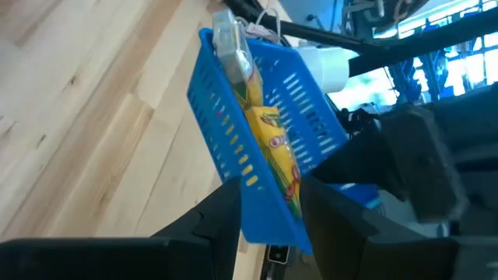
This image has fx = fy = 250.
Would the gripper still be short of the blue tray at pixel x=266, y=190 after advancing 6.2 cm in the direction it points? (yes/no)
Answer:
No
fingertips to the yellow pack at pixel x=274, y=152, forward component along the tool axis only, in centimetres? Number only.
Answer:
7.1
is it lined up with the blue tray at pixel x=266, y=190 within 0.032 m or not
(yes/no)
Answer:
Yes
